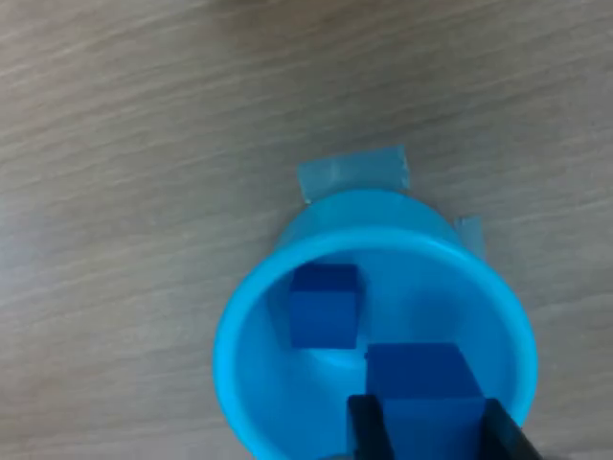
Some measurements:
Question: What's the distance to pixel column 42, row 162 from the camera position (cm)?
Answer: about 24.6 centimetres

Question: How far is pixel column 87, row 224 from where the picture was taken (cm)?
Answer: about 25.4 centimetres

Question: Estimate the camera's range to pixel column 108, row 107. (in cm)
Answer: about 23.6 centimetres

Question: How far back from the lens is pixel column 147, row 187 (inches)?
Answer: about 9.7 inches

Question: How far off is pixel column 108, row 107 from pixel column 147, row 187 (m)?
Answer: about 0.035 metres

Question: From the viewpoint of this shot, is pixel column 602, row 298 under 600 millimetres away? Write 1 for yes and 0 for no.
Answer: 1

